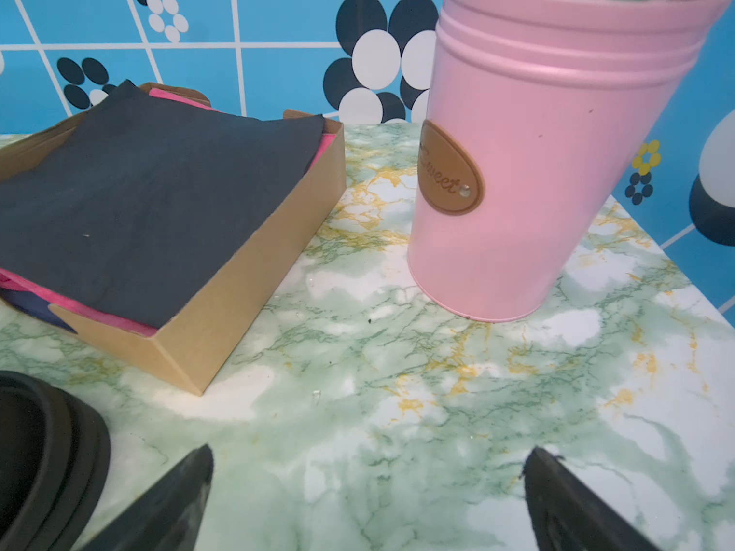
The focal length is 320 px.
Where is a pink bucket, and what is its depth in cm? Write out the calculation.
Pixel: (529, 175)
Edge pixels: (435, 57), (621, 175)
Apparent size = sqrt((621 - 435)^2 + (175 - 57)^2) = 220 px
True size: about 9.7 cm
Depth = focal length * true size / apparent size = 320 * 9.7 / 220 = 14.1 cm
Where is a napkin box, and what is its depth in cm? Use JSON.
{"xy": [228, 321], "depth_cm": 17.9}
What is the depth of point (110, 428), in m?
0.166
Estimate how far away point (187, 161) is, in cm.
22.9
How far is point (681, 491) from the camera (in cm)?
15.3
